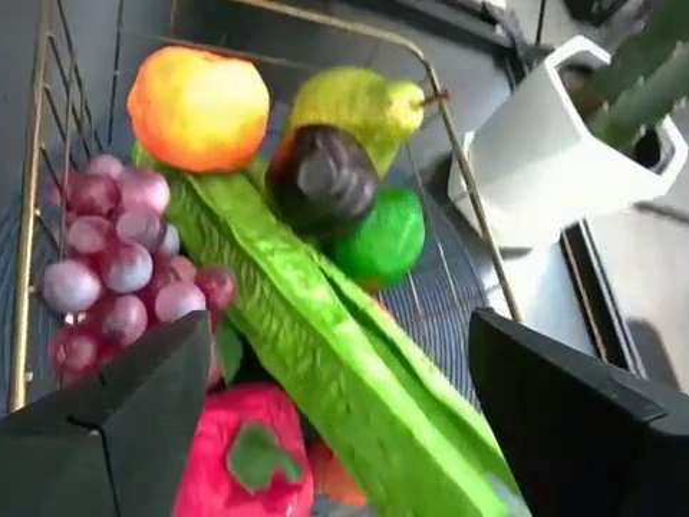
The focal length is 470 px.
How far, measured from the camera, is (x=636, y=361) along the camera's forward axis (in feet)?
1.483

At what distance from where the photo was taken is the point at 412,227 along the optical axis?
26.0cm

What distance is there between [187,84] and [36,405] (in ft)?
0.607

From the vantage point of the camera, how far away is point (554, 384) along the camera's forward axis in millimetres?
78

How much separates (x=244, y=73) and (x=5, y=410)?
0.674 feet

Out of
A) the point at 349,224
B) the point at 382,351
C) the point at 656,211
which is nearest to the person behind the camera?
the point at 382,351

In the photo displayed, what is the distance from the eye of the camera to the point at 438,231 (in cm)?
41.8

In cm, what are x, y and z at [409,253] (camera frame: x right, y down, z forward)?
(3.5, -0.3, 25.9)

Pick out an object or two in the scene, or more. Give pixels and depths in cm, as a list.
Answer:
- green pear-like fruit [359,104]: 24.2 cm
- red pepper [244,453]: 19.1 cm

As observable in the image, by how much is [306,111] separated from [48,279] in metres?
0.163

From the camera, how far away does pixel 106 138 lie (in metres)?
0.303

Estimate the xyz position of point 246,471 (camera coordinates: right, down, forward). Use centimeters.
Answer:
(-4.1, 8.7, 18.8)

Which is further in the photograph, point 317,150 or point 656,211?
point 656,211

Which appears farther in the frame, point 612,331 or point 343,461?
point 612,331

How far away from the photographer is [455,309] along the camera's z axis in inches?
15.34

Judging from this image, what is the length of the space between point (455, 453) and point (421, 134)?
0.365 metres

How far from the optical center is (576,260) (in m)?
0.494

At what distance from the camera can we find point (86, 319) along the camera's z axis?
14.6cm
